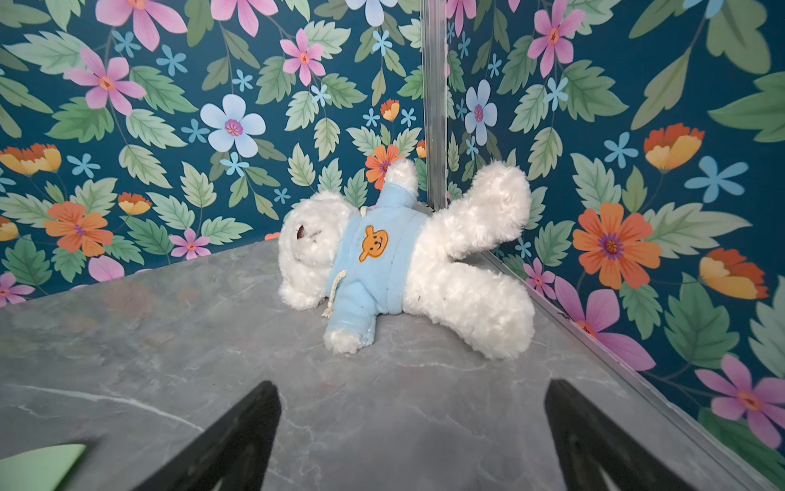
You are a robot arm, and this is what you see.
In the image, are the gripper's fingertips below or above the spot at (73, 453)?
above

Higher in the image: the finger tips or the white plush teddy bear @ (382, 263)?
the white plush teddy bear @ (382, 263)

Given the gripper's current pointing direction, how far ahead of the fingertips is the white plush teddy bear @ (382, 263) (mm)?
roughly 189mm

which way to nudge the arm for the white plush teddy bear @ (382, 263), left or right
left

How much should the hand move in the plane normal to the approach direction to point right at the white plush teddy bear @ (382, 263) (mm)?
left: 26mm, then down: 65mm

